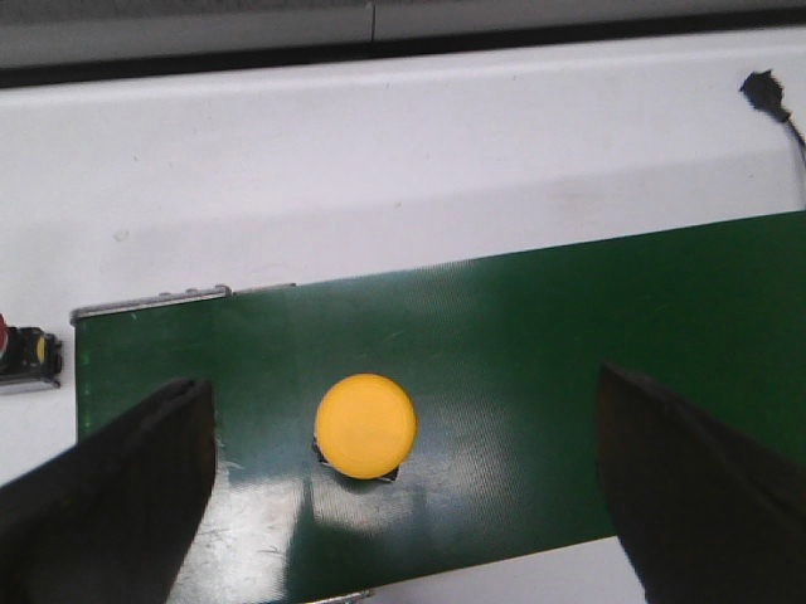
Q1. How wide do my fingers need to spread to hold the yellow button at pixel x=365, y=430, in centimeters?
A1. Maybe 3.6 cm.

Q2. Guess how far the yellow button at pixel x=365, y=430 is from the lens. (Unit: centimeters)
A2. Depth: 21.8 cm.

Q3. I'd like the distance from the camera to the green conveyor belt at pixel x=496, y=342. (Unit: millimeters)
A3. I'd estimate 321 mm.

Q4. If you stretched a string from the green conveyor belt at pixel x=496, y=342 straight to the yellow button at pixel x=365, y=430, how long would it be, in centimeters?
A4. Somewhere around 12.2 cm.

